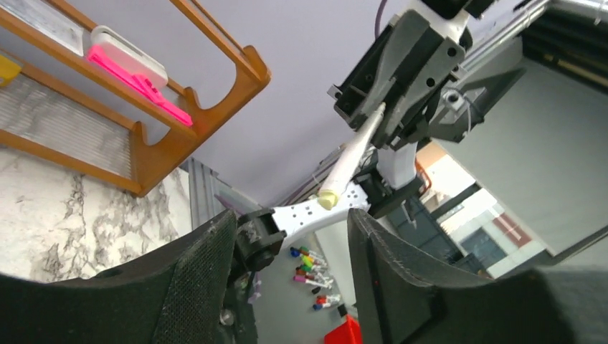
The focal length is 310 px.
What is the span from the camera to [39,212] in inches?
14.64

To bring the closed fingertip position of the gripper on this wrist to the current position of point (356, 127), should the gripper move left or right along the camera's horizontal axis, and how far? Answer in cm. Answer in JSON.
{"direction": "right", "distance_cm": 4.0}

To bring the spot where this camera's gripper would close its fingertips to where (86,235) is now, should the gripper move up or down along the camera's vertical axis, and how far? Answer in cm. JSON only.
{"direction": "down", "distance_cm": 5.9}

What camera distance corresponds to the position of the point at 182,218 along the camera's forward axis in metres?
0.590

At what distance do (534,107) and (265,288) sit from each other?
306.6 centimetres

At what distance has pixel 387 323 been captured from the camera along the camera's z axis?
0.078 metres

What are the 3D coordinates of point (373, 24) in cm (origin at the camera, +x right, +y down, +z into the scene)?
(14.7, -33.5, 68.6)

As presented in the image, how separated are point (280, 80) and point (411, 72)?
0.502m

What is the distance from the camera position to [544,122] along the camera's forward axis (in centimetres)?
260.4

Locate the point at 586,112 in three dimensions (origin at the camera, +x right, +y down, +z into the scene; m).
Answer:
(2.283, -0.520, 2.519)

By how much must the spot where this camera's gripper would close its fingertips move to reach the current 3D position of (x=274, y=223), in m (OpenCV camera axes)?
(-0.047, 0.061, 0.375)

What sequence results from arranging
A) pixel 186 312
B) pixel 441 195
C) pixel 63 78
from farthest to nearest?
pixel 441 195 > pixel 63 78 > pixel 186 312

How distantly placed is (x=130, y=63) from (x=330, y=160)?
0.589m

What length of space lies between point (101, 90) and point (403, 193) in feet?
1.953

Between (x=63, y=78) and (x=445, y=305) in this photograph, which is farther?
(x=63, y=78)

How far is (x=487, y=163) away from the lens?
2644mm

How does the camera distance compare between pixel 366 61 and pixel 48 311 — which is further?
pixel 366 61

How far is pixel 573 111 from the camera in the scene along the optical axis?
100.79 inches

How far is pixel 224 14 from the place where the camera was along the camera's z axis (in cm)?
58.1

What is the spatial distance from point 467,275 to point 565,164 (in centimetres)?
298.3

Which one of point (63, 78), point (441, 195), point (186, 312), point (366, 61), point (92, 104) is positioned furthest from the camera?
point (441, 195)

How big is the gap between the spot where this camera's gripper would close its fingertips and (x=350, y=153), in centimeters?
6.6

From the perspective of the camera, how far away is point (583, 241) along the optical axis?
2.031 meters

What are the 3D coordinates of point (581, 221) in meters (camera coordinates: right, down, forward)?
(1.871, 0.314, 2.095)

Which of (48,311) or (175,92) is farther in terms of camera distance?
(175,92)

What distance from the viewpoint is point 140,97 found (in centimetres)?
41.2

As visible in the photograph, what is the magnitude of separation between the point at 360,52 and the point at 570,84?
10.082 ft
